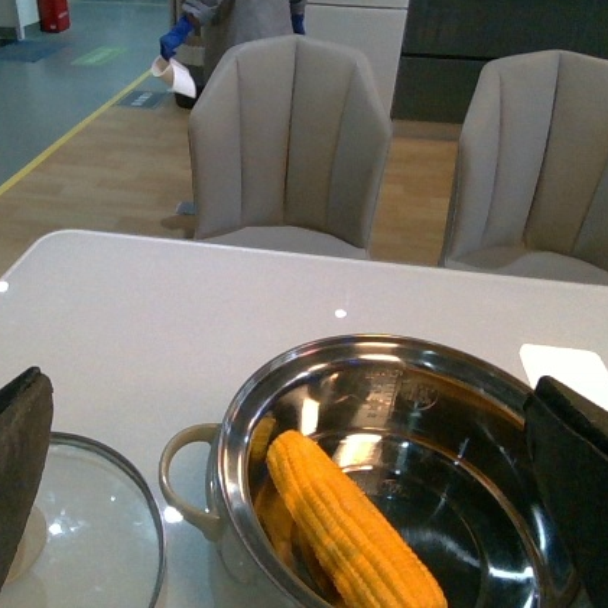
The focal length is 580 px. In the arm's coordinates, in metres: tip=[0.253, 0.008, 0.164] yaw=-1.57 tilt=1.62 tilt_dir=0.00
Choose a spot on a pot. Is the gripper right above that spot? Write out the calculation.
Pot: at (249, 412)
Where the gripper would land: below the image
Offset right in the image ≈ 0.009 m
Offset up in the image ≈ 0.221 m
Image right, in the arm's axes = (cos(yaw), sin(yaw)) = (cos(-1.57), sin(-1.57)) = (0.001, -1.000)
Image up, in the arm's axes = (-sin(yaw), cos(yaw)) = (1.000, 0.001)
Move = offset right × image right + offset up × image up = 0.009 × (0.001, -1.000) + 0.221 × (1.000, 0.001) = (0.221, -0.009) m
Target = tip + move = (0.253, 0.008) + (0.221, -0.009) = (0.474, -0.001) m
Length of the move = √(0.221² + (-0.009)²) = 0.221 m
Lined up (within 0.02 m)? 0.221 ≥ 0.02, so no
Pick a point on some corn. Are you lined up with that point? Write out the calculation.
Corn: at (348, 527)
Where the gripper would land: below the image
Offset right in the image ≈ 0.066 m
Offset up in the image ≈ 0.148 m
Image right, in the arm's axes = (cos(yaw), sin(yaw)) = (cos(-1.57), sin(-1.57)) = (0.001, -1.000)
Image up, in the arm's axes = (-sin(yaw), cos(yaw)) = (1.000, 0.001)
Move = offset right × image right + offset up × image up = 0.066 × (0.001, -1.000) + 0.148 × (1.000, 0.001) = (0.148, -0.066) m
Target = tip + move = (0.253, 0.008) + (0.148, -0.066) = (0.401, -0.058) m
Length of the move = √(0.148² + (-0.066)²) = 0.162 m
Lined up (within 0.02 m)? 0.162 ≥ 0.02, so no
